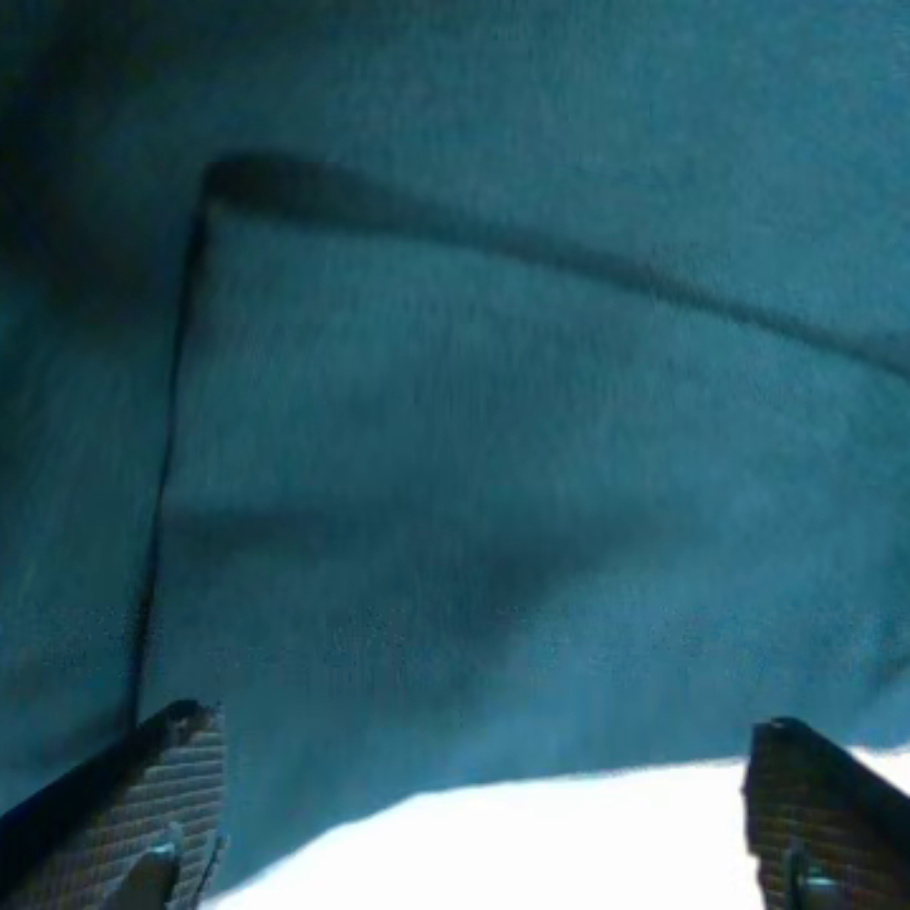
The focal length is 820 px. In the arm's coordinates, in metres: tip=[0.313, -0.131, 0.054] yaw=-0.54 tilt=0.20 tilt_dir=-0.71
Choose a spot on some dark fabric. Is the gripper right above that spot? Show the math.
Dark fabric: at (570, 529)
Where the gripper would land: (420, 486)
Gap right in the picture ~ 0.030 m
Gap up in the picture ~ -0.013 m
Picture right, in the arm's axes = (cos(yaw), sin(yaw)) = (cos(-0.54), sin(-0.54)) = (0.858, -0.514)
Picture up, in the arm's axes = (-sin(yaw), cos(yaw)) = (0.514, 0.858)
Move = gap right * picture right + gap up * picture up = 0.030 * (0.858, -0.514) + (-0.013) * (0.514, 0.858) = (0.019, -0.027) m
Target = tip + move = (0.313, -0.131) + (0.019, -0.027) = (0.332, -0.158) m
Distance to move = sqrt(0.019**2 + (-0.027)**2) = 0.033 m
Lined up (within 0.02 m)? 0.033 >= 0.02, so no
